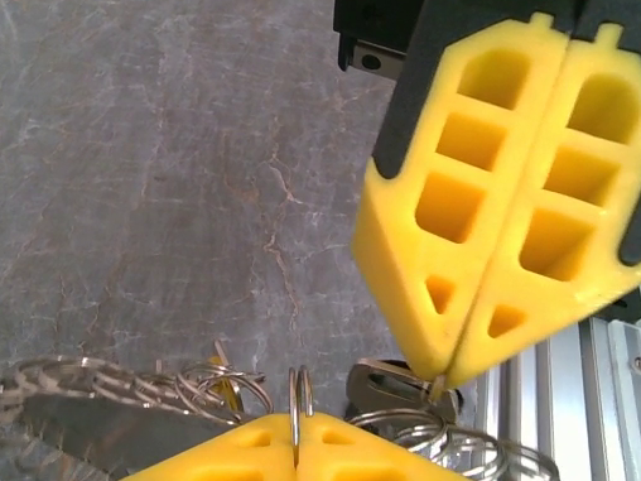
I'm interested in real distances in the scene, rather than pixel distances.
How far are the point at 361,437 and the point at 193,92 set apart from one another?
369 millimetres

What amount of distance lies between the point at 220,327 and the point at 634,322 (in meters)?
0.27

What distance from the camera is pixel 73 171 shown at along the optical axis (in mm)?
323

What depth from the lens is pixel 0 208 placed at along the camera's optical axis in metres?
0.29

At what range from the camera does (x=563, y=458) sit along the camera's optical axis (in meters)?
0.27

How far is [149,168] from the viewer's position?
1.110 feet

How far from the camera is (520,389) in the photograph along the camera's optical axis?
0.957 ft

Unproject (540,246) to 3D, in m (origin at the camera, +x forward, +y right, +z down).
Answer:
(0.093, 0.040, 0.001)

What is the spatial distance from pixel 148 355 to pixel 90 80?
24.4 cm

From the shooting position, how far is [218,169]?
0.35 meters

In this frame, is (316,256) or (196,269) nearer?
(196,269)

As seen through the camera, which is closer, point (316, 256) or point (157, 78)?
point (316, 256)

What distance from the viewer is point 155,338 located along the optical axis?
26.3 cm

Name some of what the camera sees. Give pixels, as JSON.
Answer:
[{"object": "keyring", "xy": [119, 389]}, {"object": "yellow-headed key", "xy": [222, 385]}, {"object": "thin silver split ring", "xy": [299, 395]}, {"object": "flat silver key", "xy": [377, 385]}]

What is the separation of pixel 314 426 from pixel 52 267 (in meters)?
0.25

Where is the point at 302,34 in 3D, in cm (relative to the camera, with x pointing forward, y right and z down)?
(48.5, -1.8, -19.9)

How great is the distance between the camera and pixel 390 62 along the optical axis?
146 millimetres

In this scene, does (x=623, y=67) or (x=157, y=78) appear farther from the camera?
(x=157, y=78)
